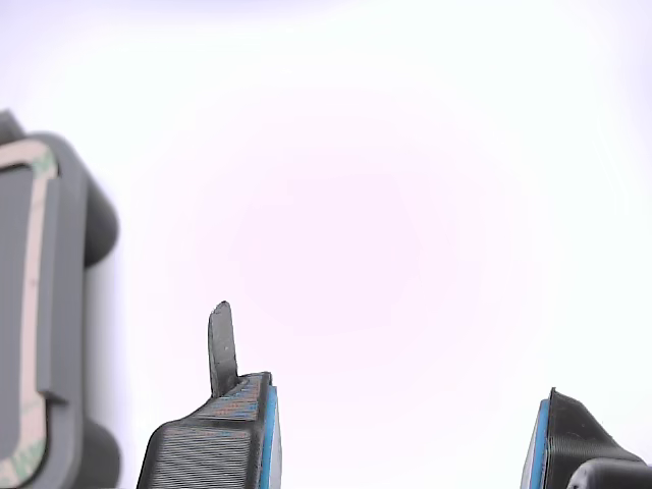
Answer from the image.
camera range to pixel (320, 474):
10.6 inches.
distance from camera to pixel (21, 263):
10.4 inches.
pixel (65, 426) depth estimate:
9.2 inches.
sensor-to-pixel (544, 129) distance:
13.0 inches.
depth to pixel (385, 283):
11.9 inches.
point-to-point distance pixel (235, 166)–pixel (385, 283):
3.7 inches.
